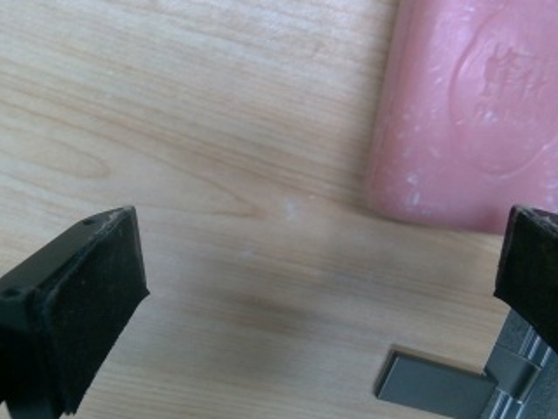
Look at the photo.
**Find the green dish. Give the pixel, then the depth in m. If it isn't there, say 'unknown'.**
unknown

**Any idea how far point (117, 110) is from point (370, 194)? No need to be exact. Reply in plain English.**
I get 0.08 metres.

